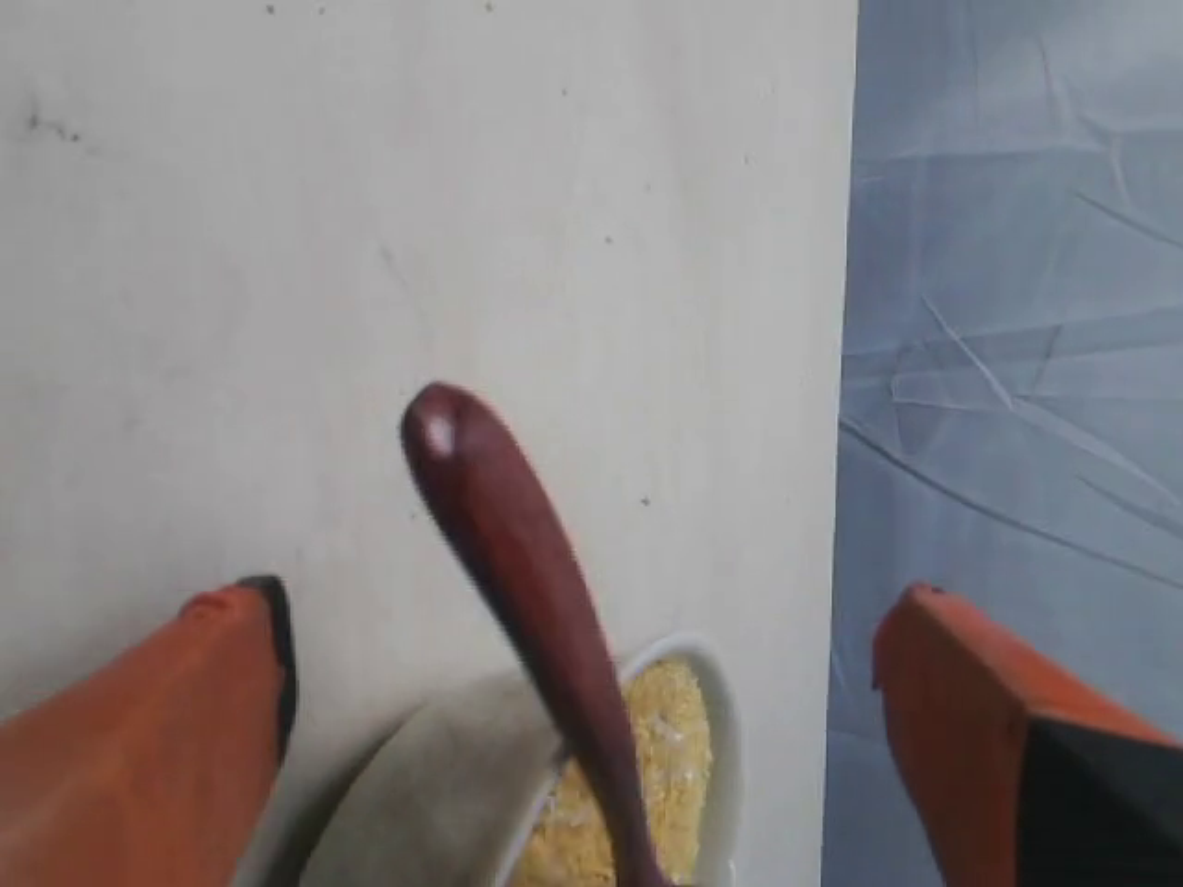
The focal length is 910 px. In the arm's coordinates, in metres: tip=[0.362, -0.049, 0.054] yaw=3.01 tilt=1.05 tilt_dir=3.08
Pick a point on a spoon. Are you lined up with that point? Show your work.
Spoon: pixel (483, 490)
Going straight down, the gripper lands at: (592, 641)
Gap right in the image ≈ -0.015 m
Gap up in the image ≈ 0.025 m
Image right, in the arm's axes = (cos(yaw), sin(yaw)) = (cos(3.01), sin(3.01)) = (-0.991, 0.131)
Image up, in the arm's axes = (-sin(yaw), cos(yaw)) = (-0.131, -0.991)
Move = gap right · image right + gap up · image up = -0.015 · (-0.991, 0.131) + 0.025 · (-0.131, -0.991) = (0.012, -0.027) m
New position = tip + move = (0.362, -0.049) + (0.012, -0.027) = (0.374, -0.076) m
Distance to move = √(0.012² + (-0.027)²) = 0.030 m
Lined up (within 0.02 m)? 0.030 ≥ 0.02, so no
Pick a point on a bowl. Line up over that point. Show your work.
Bowl: pixel (440, 812)
Going straight down, the gripper lands at: (592, 641)
Gap right in the image ≈ -0.005 m
Gap up in the image ≈ -0.033 m
Image right, in the arm's axes = (cos(yaw), sin(yaw)) = (cos(3.01), sin(3.01)) = (-0.991, 0.131)
Image up, in the arm's axes = (-sin(yaw), cos(yaw)) = (-0.131, -0.991)
Move = gap right · image right + gap up · image up = -0.005 · (-0.991, 0.131) + (-0.033) · (-0.131, -0.991) = (0.009, 0.032) m
New position = tip + move = (0.362, -0.049) + (0.009, 0.032) = (0.371, -0.017) m
Distance to move = √(0.009² + 0.032²) = 0.033 m
Lined up to begin with (within 0.02 m)? 0.033 ≥ 0.02, so no
